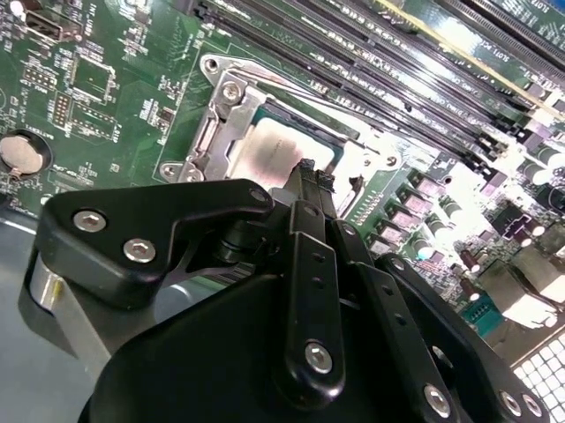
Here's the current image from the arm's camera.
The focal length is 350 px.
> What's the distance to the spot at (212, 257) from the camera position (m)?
0.106 m
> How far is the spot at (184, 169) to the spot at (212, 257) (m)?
0.076 m
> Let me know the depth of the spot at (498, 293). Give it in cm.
19.0 cm
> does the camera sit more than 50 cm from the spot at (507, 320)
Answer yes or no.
No
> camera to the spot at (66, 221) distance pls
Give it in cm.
6.8 cm
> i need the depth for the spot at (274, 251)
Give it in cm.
10.8 cm
